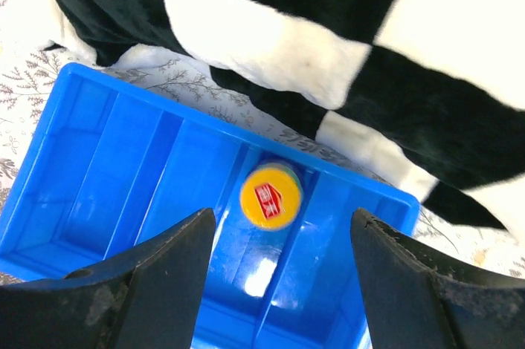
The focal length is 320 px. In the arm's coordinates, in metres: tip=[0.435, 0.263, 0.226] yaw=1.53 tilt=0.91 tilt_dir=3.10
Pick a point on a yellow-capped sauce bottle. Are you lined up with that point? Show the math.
Yellow-capped sauce bottle: pixel (271, 192)
Going straight down, the gripper lands at: (282, 201)
Gap right in the picture ≈ -0.009 m
Gap up in the picture ≈ 0.008 m
Picture right, in the arm's axes = (cos(yaw), sin(yaw)) = (cos(1.53), sin(1.53)) = (0.041, 0.999)
Picture up, in the arm's axes = (-sin(yaw), cos(yaw)) = (-0.999, 0.041)
Move = gap right × picture right + gap up × picture up = -0.009 × (0.041, 0.999) + 0.008 × (-0.999, 0.041) = (-0.008, -0.009) m
Goal = tip + move = (0.435, 0.263) + (-0.008, -0.009) = (0.427, 0.254) m
Distance to move = √((-0.008)² + (-0.009)²) = 0.012 m
Lined up (within 0.02 m)? 0.012 < 0.02, so yes
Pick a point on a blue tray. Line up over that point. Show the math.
Blue tray: pixel (164, 148)
Going straight down, the gripper lands at: (282, 201)
Gap right in the picture ≈ -0.128 m
Gap up in the picture ≈ 0.053 m
Picture right, in the arm's axes = (cos(yaw), sin(yaw)) = (cos(1.53), sin(1.53)) = (0.041, 0.999)
Picture up, in the arm's axes = (-sin(yaw), cos(yaw)) = (-0.999, 0.041)
Move = gap right × picture right + gap up × picture up = -0.128 × (0.041, 0.999) + 0.053 × (-0.999, 0.041) = (-0.058, -0.126) m
Goal = tip + move = (0.435, 0.263) + (-0.058, -0.126) = (0.377, 0.137) m
Distance to move = √((-0.058)² + (-0.126)²) = 0.139 m
Lined up to begin with (within 0.02 m)? 0.139 ≥ 0.02, so no
